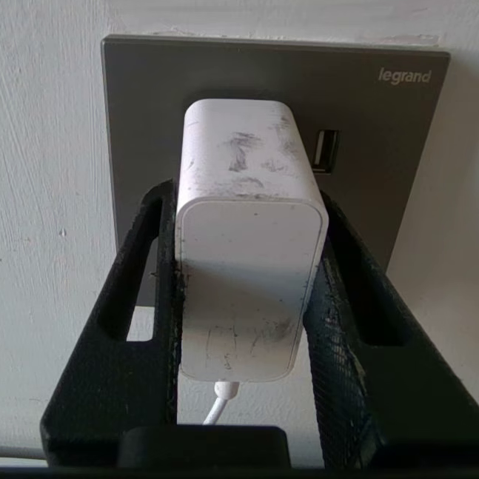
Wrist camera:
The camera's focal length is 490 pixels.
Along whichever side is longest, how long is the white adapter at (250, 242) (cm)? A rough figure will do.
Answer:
Approximately 7 centimetres.
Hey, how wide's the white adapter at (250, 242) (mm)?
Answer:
Approximately 29 millimetres.
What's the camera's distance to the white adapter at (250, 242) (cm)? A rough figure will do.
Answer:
Approximately 10 centimetres.
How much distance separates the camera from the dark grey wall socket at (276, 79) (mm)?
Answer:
Approximately 129 millimetres.
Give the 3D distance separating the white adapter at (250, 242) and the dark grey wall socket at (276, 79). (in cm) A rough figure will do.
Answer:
Approximately 5 centimetres.
